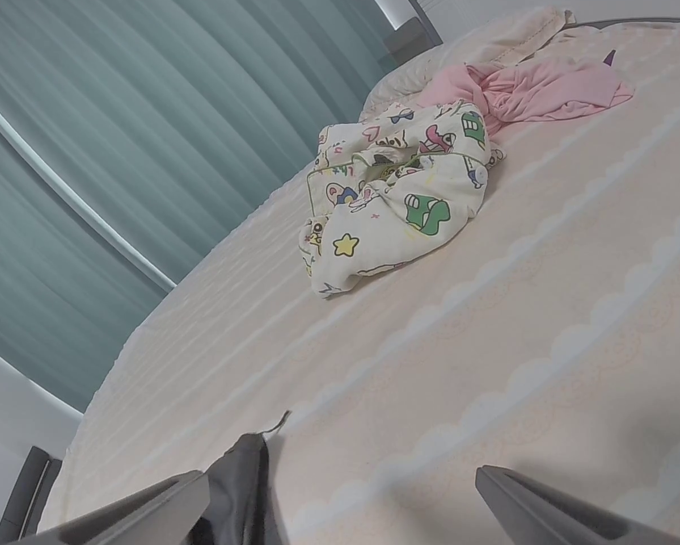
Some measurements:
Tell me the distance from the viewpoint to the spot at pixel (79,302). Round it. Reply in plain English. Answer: From where the picture was taken, the spot at pixel (79,302) is about 147 centimetres away.
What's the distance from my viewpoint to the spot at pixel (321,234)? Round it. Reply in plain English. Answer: Along the camera's viewing axis, the spot at pixel (321,234) is 29 centimetres out.
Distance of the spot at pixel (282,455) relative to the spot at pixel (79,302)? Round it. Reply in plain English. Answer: The 3D distance between the spot at pixel (79,302) and the spot at pixel (282,455) comes to 206 centimetres.
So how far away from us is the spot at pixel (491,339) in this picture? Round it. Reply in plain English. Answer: From the lens, the spot at pixel (491,339) is about 15 centimetres away.
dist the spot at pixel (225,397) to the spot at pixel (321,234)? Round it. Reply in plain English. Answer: The distance separating the spot at pixel (225,397) and the spot at pixel (321,234) is roughly 20 centimetres.
